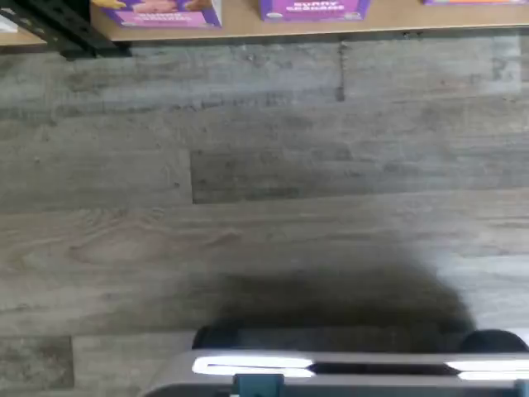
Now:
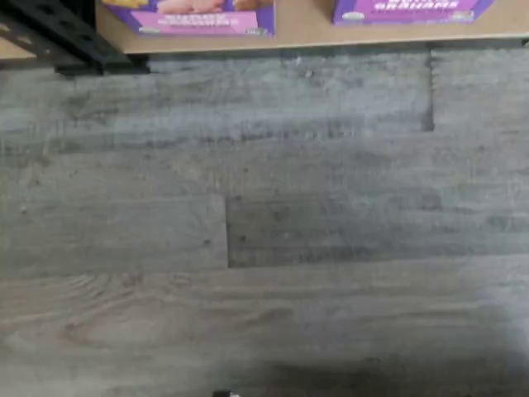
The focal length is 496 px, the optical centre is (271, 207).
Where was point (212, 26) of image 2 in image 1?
[173, 21]
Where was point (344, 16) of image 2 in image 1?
[268, 15]
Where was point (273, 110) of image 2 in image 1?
[225, 84]
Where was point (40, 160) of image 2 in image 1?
[48, 122]
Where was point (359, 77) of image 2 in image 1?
[288, 60]
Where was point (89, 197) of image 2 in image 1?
[87, 150]
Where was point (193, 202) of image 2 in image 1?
[166, 154]
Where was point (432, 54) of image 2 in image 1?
[343, 43]
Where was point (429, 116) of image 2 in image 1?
[341, 90]
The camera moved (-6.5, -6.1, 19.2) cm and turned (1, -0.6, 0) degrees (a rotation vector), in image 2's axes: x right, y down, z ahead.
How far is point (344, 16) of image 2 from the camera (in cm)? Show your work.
Match in image 1: (268, 15)
Lens distortion: small
With the camera's turn undone = (268, 15) rotated by (-1, 0.6, 0) degrees = (273, 25)
Disparity in x = 273 - 344 = -71 px
Pixels from centre = 273 - 271 = 2 px
Depth = (focal length * move right - pixels from centre * move ahead) / disparity = (496 * (-6.5) - 2 * 19.2) / (-71) = (-3224 - 38.4) / (-71) = -3262.4 / (-71) = 45.9 cm
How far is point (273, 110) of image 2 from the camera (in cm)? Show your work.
Match in image 1: (225, 84)
Lens distortion: small
With the camera's turn undone = (225, 84) rotated by (-1, 0.6, 0) degrees = (230, 93)
Disparity in x = 230 - 273 = -43 px
Pixels from centre = 230 - 271 = -41 px
Depth = (focal length * move right - pixels from centre * move ahead) / disparity = (496 * (-6.5) - (-41) * 19.2) / (-43) = (-3224 - (-787.2)) / (-43) = -2436.8 / (-43) = 56.7 cm
